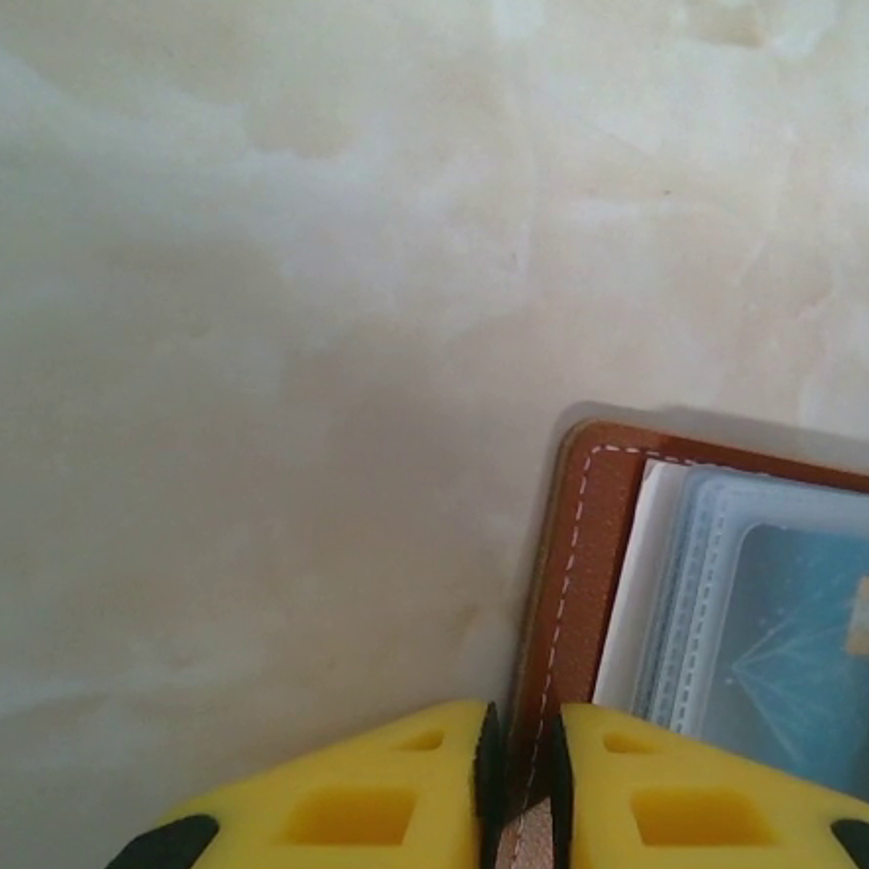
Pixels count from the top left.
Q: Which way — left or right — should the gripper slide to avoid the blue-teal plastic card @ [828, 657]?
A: Left
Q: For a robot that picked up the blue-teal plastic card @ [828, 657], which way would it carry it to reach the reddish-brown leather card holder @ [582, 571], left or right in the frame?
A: Left
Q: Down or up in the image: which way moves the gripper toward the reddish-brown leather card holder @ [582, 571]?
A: Up
